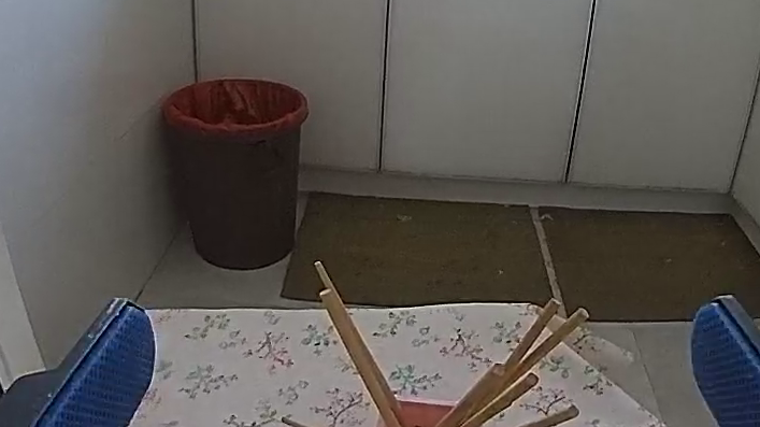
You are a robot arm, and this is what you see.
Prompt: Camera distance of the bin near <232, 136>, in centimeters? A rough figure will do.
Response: 107 centimeters

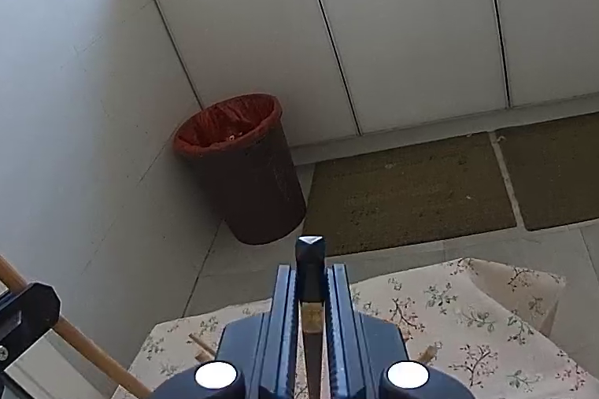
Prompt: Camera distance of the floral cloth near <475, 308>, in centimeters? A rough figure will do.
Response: 53 centimeters

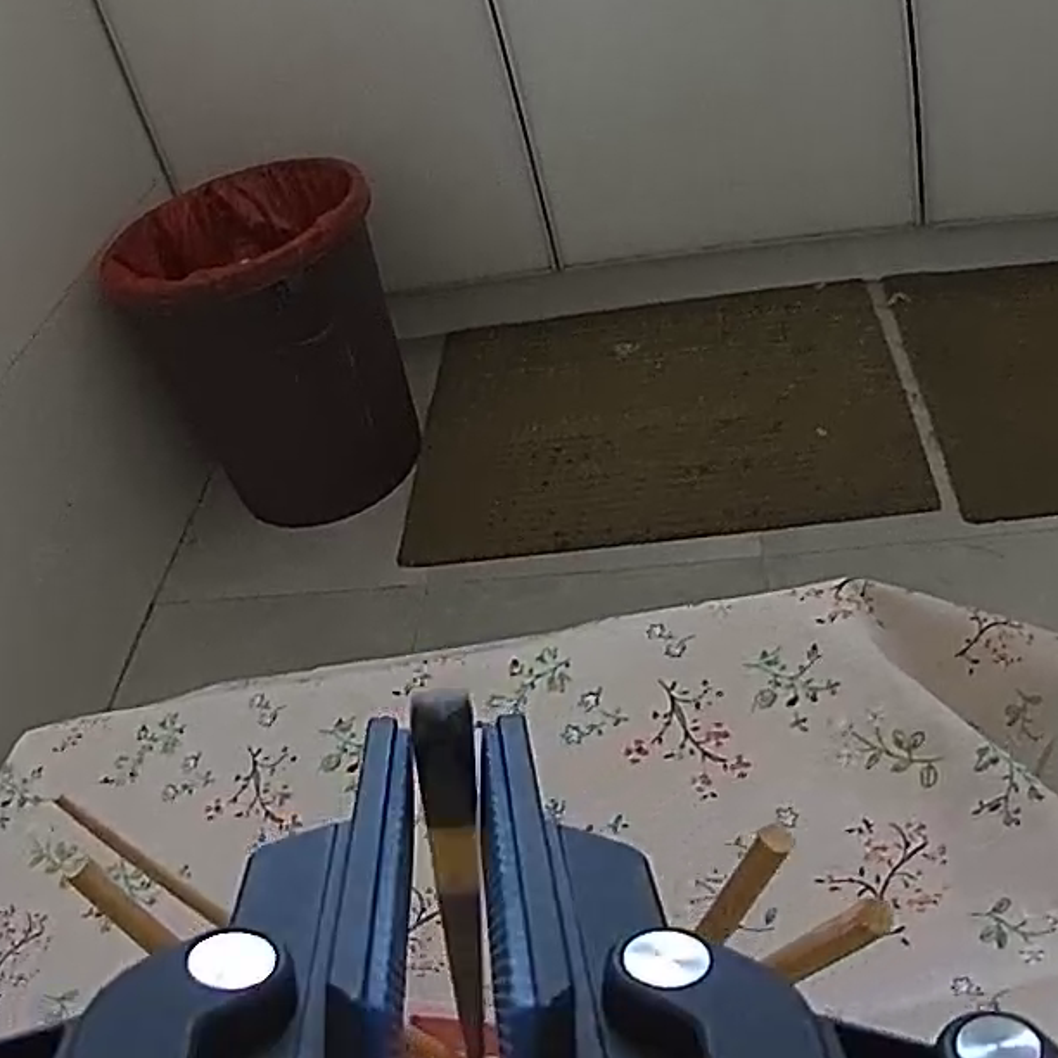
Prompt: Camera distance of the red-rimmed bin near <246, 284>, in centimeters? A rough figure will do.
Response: 87 centimeters

